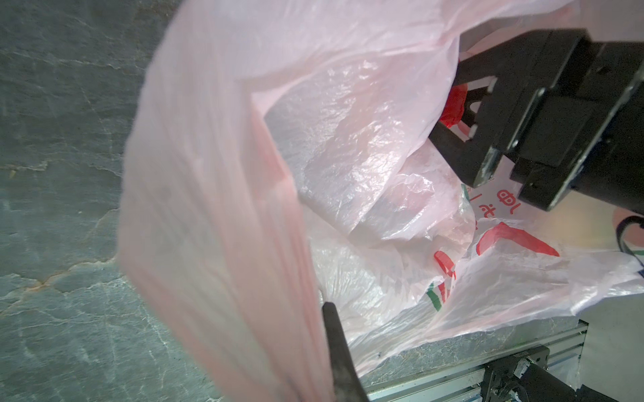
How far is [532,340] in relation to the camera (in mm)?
426

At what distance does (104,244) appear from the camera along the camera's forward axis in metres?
0.14

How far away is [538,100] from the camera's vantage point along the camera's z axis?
92mm

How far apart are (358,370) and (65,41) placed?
30.3cm

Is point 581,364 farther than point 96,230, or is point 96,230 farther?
point 581,364

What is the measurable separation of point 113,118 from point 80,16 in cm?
5.2

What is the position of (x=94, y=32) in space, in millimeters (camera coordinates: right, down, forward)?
(-132, -86, 130)

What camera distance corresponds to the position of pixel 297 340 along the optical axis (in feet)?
0.25

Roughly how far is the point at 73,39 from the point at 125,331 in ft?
0.57

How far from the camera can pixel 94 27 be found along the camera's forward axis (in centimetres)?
13.0

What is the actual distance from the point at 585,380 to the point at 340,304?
84.0 centimetres

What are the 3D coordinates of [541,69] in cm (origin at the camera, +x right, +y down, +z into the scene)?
(8.6, -4.4, 8.7)

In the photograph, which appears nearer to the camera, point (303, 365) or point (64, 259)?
point (303, 365)

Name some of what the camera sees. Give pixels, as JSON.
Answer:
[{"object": "lumpy red fruit", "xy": [453, 104]}]

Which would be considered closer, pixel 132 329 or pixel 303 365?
pixel 303 365

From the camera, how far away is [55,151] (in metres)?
0.13

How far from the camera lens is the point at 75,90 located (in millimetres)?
130

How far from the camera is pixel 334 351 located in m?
0.07
